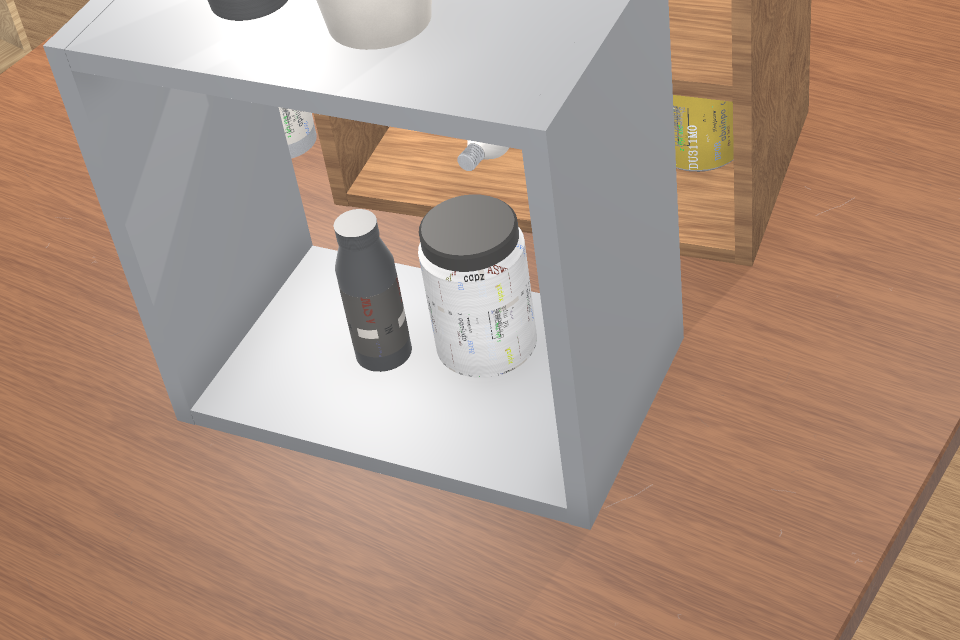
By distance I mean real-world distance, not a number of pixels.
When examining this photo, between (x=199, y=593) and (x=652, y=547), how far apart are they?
0.300 meters

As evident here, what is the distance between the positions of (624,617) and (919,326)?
33.0 centimetres

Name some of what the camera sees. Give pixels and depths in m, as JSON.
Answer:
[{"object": "jar", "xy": [477, 285], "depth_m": 1.099}]

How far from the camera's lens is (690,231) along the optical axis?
49.63 inches

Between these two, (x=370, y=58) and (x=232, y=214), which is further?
(x=232, y=214)

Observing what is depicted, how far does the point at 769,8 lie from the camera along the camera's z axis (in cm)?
114.5

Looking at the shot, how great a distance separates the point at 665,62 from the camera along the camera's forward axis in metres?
1.018

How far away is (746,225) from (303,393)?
35.3 cm

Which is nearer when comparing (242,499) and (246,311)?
(242,499)

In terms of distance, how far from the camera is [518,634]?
102.1cm

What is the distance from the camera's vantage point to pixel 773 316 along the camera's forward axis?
1.201m

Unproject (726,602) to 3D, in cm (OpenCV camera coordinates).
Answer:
(15.5, 17.7, 102.0)

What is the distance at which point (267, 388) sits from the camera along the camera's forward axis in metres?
1.187

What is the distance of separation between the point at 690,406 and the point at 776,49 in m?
0.274

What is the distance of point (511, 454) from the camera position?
1111 millimetres

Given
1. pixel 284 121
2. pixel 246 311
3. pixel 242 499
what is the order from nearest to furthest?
pixel 242 499 < pixel 246 311 < pixel 284 121

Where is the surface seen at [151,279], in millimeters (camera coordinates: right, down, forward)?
(-223, -27, 1100)

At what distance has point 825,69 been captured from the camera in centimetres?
141.6
